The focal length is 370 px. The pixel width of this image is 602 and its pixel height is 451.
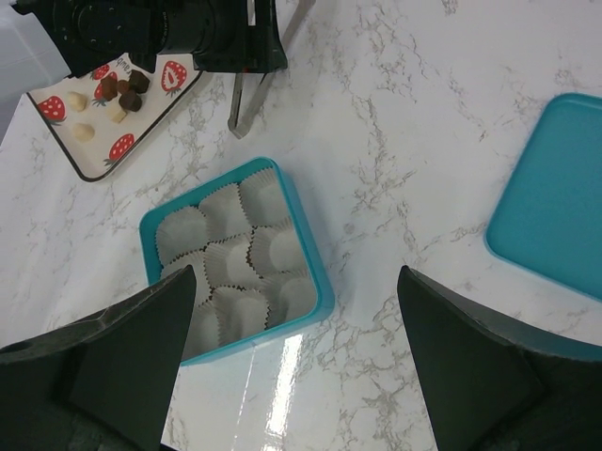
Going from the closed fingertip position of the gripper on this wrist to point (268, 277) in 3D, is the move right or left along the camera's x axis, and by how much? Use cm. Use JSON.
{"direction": "left", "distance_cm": 3.1}

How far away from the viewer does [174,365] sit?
0.411ft

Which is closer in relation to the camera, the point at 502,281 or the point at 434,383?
the point at 434,383

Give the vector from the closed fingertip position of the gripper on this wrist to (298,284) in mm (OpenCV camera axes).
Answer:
(1, 42, 249)

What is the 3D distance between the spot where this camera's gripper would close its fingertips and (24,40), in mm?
259

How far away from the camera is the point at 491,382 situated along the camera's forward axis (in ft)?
0.26

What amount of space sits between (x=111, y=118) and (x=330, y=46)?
14.00 inches

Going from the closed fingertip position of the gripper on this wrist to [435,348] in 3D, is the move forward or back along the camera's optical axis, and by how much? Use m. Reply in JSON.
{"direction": "back", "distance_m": 0.040}

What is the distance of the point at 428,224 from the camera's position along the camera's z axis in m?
0.39

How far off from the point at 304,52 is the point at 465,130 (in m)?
0.24

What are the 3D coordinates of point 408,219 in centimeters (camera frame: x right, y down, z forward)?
(11.7, -0.7, 39.4)

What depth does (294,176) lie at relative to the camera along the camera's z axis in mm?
452

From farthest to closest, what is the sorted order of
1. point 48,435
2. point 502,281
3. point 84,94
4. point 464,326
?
point 84,94 > point 502,281 > point 464,326 > point 48,435

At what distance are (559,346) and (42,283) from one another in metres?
0.64

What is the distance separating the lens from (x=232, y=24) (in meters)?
0.39

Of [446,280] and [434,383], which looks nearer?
[434,383]

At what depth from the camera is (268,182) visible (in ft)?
1.39

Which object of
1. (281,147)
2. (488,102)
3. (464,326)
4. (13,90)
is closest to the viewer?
(464,326)

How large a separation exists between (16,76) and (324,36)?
366 mm

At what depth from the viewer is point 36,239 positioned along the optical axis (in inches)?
22.41

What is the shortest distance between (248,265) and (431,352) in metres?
0.31

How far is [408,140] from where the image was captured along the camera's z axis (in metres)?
0.42

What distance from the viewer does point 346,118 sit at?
45.0 centimetres

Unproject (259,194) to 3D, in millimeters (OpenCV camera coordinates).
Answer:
(-47, -36, 426)

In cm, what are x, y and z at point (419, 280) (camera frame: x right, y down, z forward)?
(4.1, 1.9, 12.5)

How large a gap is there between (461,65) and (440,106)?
0.06 metres

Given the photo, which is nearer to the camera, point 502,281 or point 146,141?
point 502,281
